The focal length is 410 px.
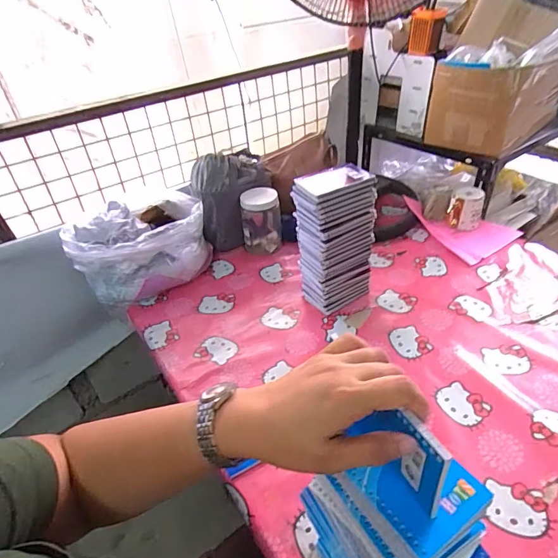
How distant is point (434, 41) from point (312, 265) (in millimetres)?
775

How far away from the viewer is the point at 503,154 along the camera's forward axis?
107.5 centimetres

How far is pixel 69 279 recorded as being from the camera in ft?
3.293

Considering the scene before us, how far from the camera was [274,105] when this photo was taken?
1200mm

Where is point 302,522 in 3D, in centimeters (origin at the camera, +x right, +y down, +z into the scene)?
(3.2, 33.2, 55.5)

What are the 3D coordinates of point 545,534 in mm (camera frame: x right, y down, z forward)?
(344, 329, 524)

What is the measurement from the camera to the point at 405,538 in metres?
0.294

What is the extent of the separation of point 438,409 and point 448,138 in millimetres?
778

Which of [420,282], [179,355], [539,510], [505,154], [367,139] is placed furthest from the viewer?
[367,139]

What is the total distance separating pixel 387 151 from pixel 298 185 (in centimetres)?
94.7

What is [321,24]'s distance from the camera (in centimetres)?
244.2

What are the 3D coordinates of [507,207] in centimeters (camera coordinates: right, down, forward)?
(70.5, -22.0, 125.6)

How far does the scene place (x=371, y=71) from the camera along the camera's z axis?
1.255 metres

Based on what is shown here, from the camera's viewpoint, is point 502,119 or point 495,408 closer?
point 495,408

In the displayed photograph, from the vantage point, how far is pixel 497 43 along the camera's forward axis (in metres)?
0.980

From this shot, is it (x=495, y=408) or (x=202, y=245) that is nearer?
(x=495, y=408)

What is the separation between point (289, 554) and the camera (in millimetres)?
528

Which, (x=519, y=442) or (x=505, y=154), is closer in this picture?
(x=519, y=442)

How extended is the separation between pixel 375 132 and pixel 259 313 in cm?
76.9

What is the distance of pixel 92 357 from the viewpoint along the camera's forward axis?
3.539 ft

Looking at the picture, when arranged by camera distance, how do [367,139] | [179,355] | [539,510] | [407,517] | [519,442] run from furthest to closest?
[367,139], [179,355], [519,442], [539,510], [407,517]

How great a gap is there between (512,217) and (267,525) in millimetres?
1121

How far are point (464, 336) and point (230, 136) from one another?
2.628 ft
